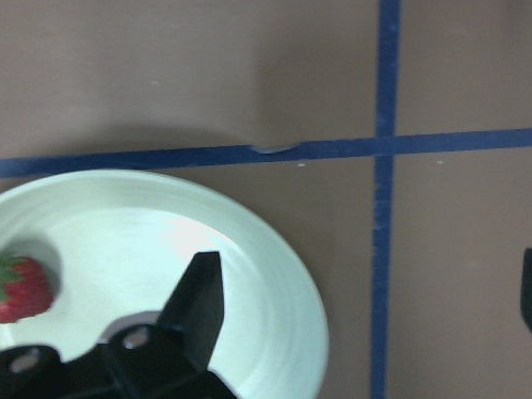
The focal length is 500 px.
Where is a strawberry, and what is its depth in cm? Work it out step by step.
Location: (19, 292)
Opposite edges: (19, 257), (19, 318)
Span in the image = 318 - 257 = 61 px
True span ~ 2.8 cm
Depth = focal length * true span / span in the image = 500 * 2.8 / 61 = 23.0 cm
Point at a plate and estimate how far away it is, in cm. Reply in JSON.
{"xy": [116, 234], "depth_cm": 24.2}
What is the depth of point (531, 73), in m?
0.234
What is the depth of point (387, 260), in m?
0.267
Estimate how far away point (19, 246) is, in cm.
23.6
